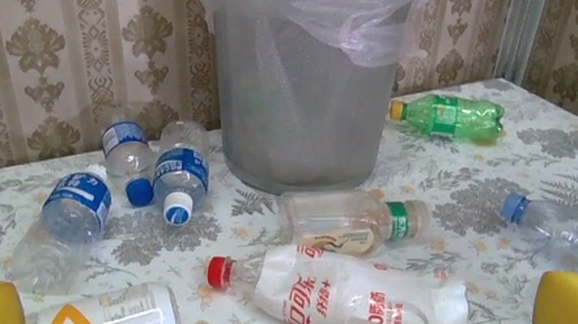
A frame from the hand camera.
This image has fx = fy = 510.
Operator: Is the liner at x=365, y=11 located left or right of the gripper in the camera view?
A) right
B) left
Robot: A
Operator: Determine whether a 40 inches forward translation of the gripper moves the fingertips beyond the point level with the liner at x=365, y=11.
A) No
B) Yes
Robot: B
